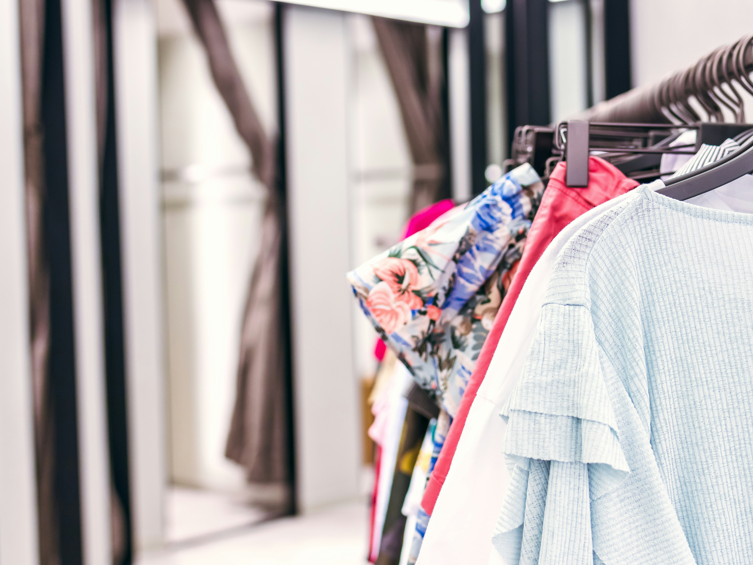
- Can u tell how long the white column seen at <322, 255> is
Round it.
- 2.2 meters
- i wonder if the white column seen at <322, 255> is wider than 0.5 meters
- Nope
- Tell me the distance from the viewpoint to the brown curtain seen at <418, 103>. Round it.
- 3.8 meters
